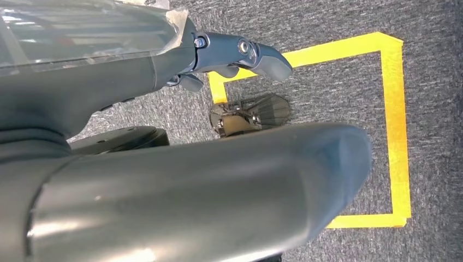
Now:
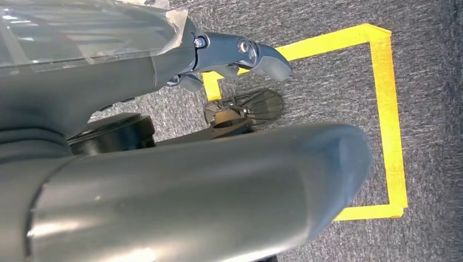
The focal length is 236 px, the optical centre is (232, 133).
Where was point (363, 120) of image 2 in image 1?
[370, 129]
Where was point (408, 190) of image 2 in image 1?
[412, 201]
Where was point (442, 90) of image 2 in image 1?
[452, 102]
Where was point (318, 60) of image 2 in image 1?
[327, 67]
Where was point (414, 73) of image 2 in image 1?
[424, 84]
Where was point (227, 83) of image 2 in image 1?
[233, 87]
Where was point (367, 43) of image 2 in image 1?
[378, 52]
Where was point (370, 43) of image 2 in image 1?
[381, 52]
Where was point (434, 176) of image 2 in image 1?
[440, 187]
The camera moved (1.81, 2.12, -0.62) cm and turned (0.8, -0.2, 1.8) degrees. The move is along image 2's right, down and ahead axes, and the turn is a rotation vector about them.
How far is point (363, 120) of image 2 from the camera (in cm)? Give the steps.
Same point in image 1: (370, 129)
Lens distortion: small
Corrected for the turn = (370, 129) rotated by (-0.8, 0.2, -1.8) degrees = (371, 128)
Parallax in x = 371 − 363 = 8 px, too small to triangulate
Depth by eye ≈ 63.6 cm
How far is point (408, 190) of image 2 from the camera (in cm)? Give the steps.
Same point in image 1: (412, 201)
Lens distortion: small
Corrected for the turn = (412, 201) rotated by (-0.8, 0.2, -1.8) degrees = (416, 199)
Parallax in y = 199 − 190 = 9 px, too small to triangulate
Depth by eye ≈ 64.6 cm
